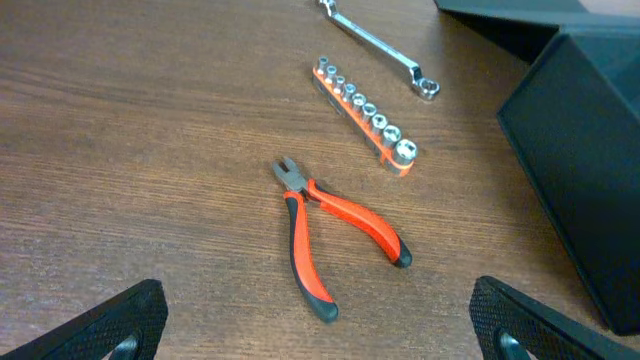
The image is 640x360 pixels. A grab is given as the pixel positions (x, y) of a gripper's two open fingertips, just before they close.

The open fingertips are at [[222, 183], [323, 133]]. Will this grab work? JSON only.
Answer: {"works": false, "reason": "slips"}

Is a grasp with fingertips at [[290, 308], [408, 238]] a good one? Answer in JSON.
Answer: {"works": true}

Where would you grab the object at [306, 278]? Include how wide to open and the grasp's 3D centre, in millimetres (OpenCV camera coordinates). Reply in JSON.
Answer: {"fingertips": [[273, 257], [379, 208]], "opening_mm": 78, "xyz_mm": [5, 32, 208]}

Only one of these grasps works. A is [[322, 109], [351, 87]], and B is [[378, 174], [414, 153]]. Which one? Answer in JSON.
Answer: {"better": "A", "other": "off_balance"}

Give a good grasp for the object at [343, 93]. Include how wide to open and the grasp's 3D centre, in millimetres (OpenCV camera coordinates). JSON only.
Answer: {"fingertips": [[329, 125], [379, 107]], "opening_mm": 49, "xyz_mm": [28, -52, 261]}

